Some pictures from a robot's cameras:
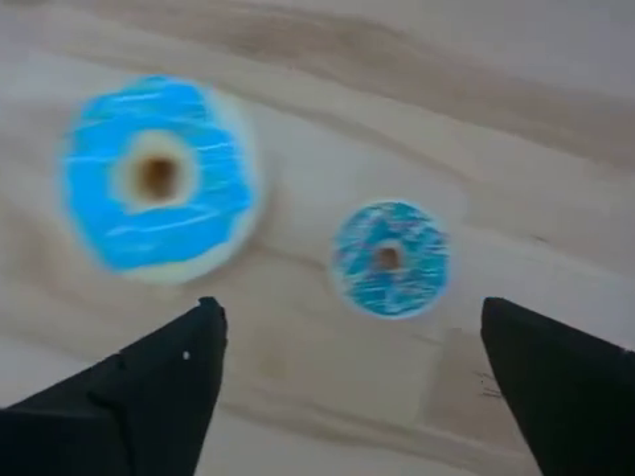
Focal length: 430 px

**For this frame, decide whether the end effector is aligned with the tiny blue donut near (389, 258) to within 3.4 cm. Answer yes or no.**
yes

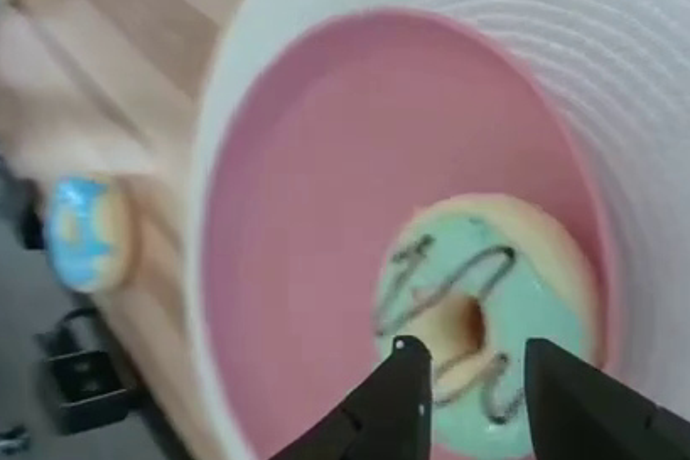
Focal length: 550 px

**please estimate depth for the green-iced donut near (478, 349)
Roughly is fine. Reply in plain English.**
The depth of the green-iced donut near (478, 349) is 17 cm.

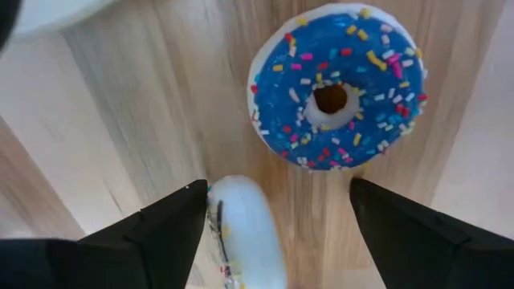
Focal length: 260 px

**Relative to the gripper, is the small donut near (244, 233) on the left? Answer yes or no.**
yes

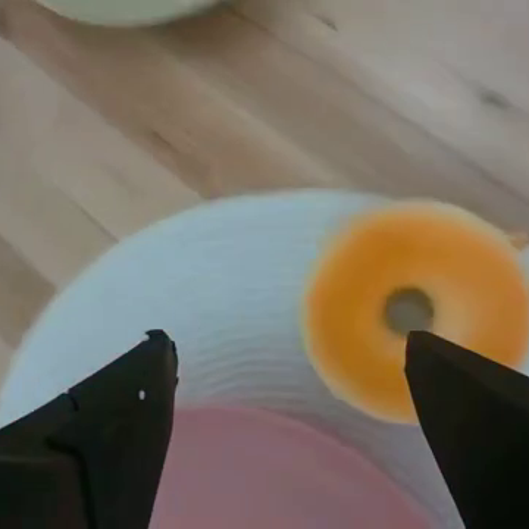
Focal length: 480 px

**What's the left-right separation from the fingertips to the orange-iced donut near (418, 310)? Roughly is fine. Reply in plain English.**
I need to move sideways to line up with the orange-iced donut near (418, 310), and the move is 5 cm to the right.

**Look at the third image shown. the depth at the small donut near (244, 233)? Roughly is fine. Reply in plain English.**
The small donut near (244, 233) lies at roughly 10 cm from the camera.

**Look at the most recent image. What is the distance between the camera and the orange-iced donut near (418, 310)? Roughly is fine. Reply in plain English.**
In camera coordinates, the orange-iced donut near (418, 310) has a depth of 17 cm.

